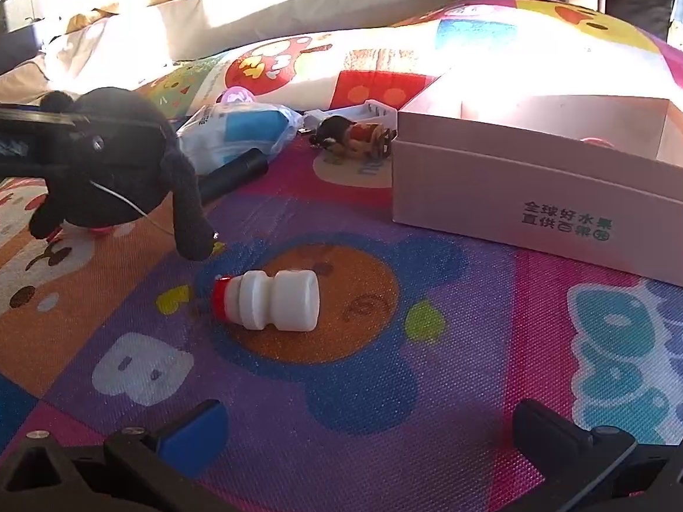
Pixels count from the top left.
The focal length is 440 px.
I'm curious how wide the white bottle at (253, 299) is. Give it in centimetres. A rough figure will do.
2 cm.
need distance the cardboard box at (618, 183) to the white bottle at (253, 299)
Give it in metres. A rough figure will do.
0.18 m.
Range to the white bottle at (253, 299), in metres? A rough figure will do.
0.18 m.
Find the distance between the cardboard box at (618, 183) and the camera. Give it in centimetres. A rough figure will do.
19 cm.
